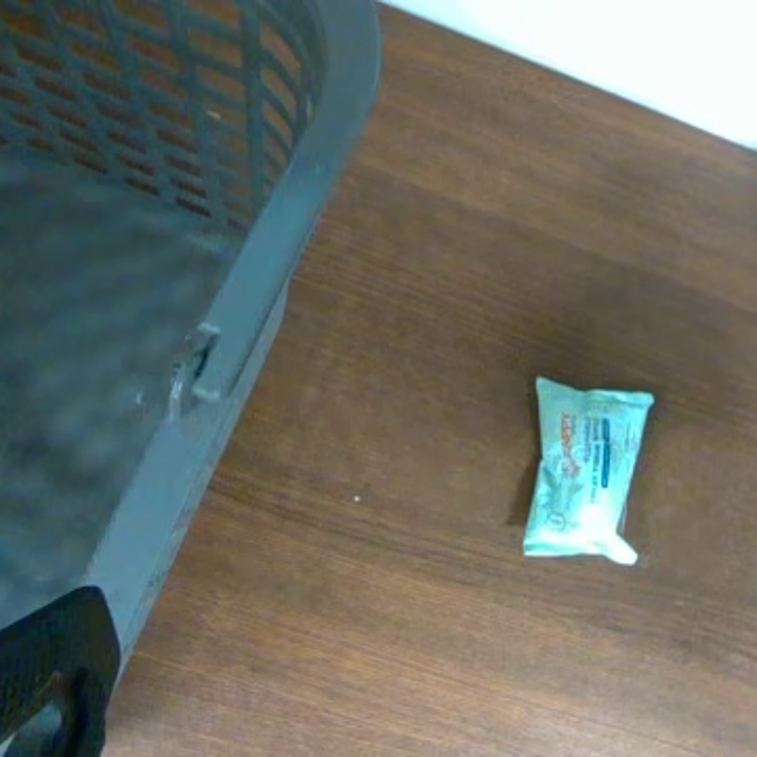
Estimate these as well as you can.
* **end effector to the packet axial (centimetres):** 35.9
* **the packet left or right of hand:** right
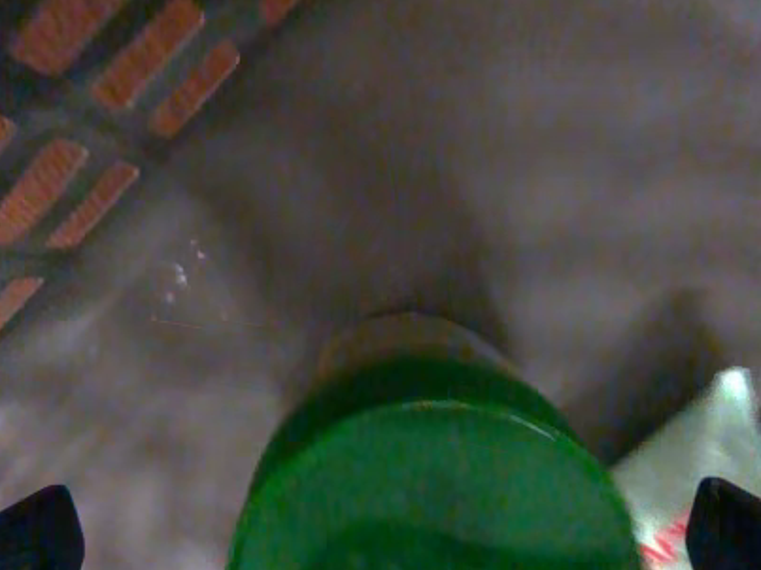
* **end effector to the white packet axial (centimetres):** 5.1
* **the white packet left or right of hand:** right
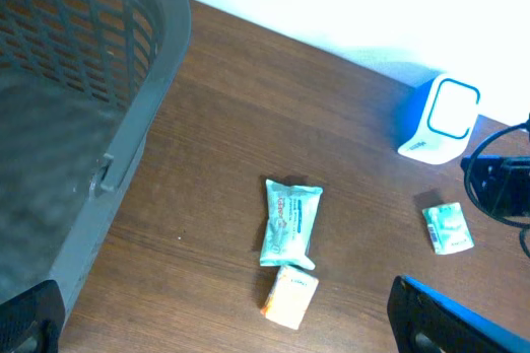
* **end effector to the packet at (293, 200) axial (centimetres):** 35.8
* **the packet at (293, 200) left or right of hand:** right
